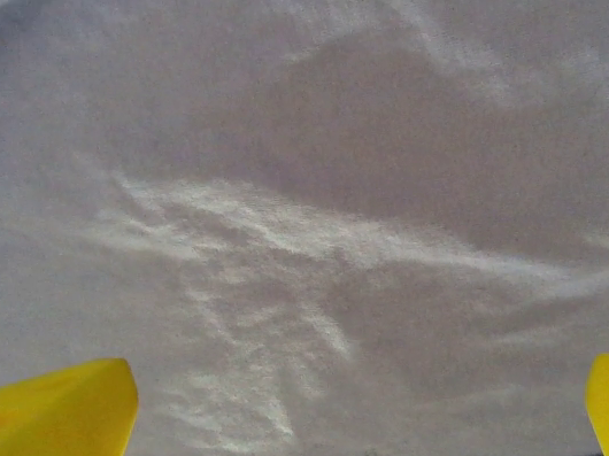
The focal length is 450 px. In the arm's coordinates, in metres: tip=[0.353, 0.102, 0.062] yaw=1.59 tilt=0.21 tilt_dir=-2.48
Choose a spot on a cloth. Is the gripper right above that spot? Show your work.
Cloth: at (357, 221)
Spot straight below the gripper: (378, 278)
Offset right in the picture ≈ -0.006 m
Offset up in the picture ≈ 0.019 m
Picture right, in the arm's axes = (cos(yaw), sin(yaw)) = (cos(1.59), sin(1.59)) = (-0.019, 1.000)
Picture up, in the arm's axes = (-sin(yaw), cos(yaw)) = (-1.000, -0.019)
Move = offset right × picture right + offset up × picture up = -0.006 × (-0.019, 1.000) + 0.019 × (-1.000, -0.019) = (-0.019, -0.006) m
New position = tip + move = (0.353, 0.102) + (-0.019, -0.006) = (0.334, 0.096) m
Length of the move = √((-0.019)² + (-0.006)²) = 0.01992 m
Lined up (within 0.02 m)? 0.01992 < 0.02, so yes
